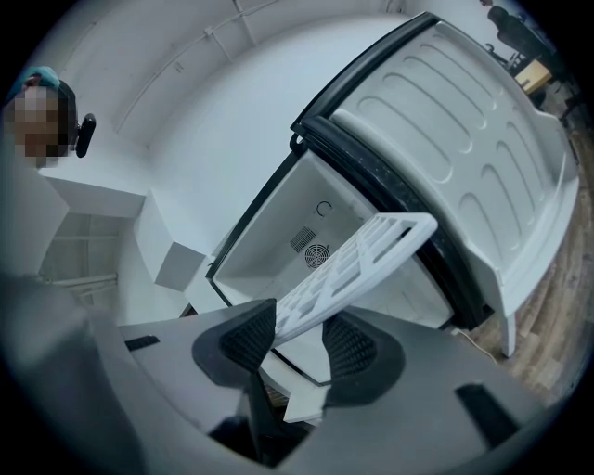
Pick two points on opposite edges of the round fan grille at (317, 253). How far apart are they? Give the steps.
Real size ≈ 7.6 cm
Edges: (305, 260), (327, 249)
Size in pixels = sqrt((327 - 305)^2 + (260 - 249)^2) = 25 px
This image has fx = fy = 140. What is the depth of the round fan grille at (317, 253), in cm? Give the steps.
Distance = focal length * real size / size in pixels = 140 * 7.6 / 25 = 42.6 cm
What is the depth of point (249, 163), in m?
0.714
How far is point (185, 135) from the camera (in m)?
0.837
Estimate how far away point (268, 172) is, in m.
0.692
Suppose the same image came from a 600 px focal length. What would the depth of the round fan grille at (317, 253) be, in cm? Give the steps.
Distance = focal length * real size / size in pixels = 600 * 7.6 / 25 = 182.4 cm
